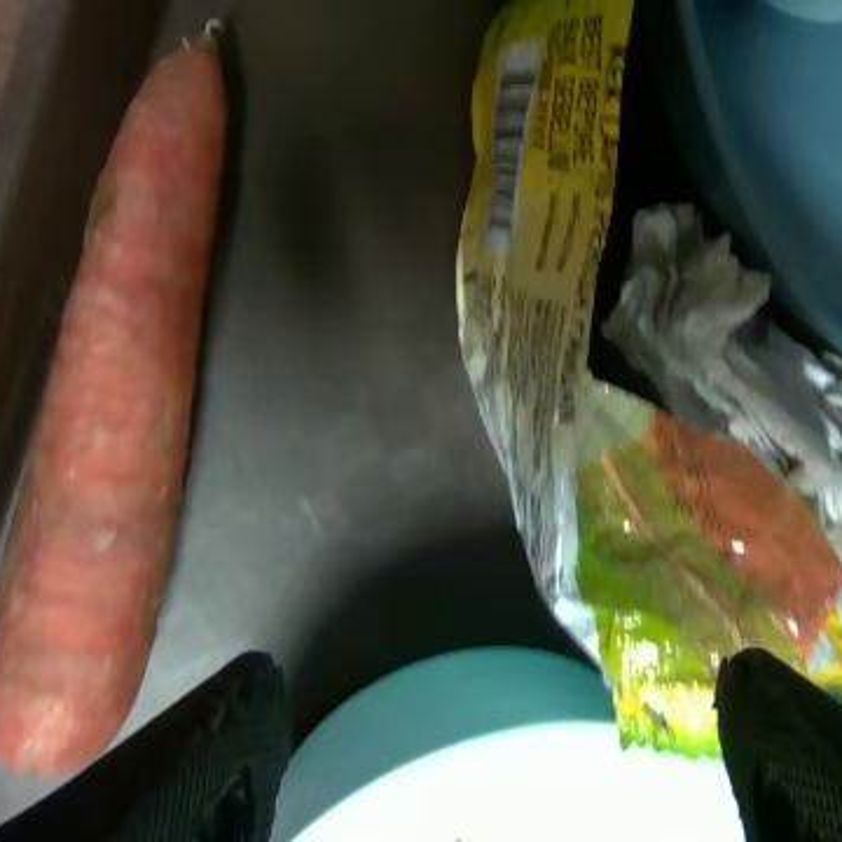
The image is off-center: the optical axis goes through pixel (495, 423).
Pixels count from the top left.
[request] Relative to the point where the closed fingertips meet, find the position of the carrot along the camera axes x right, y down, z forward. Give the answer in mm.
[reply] (-70, -1, 30)
